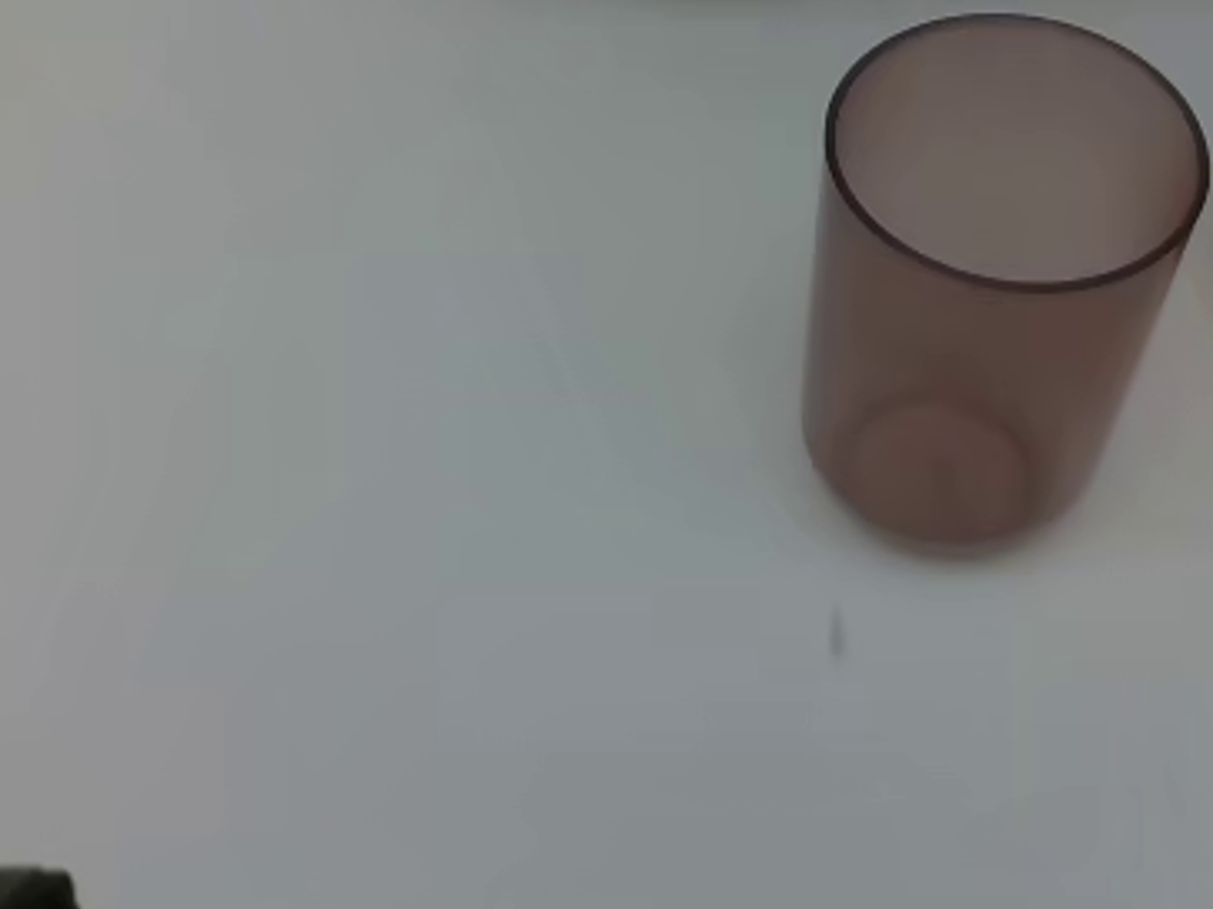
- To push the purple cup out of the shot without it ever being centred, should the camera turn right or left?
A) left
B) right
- A
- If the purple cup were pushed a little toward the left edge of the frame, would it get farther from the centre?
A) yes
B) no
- B
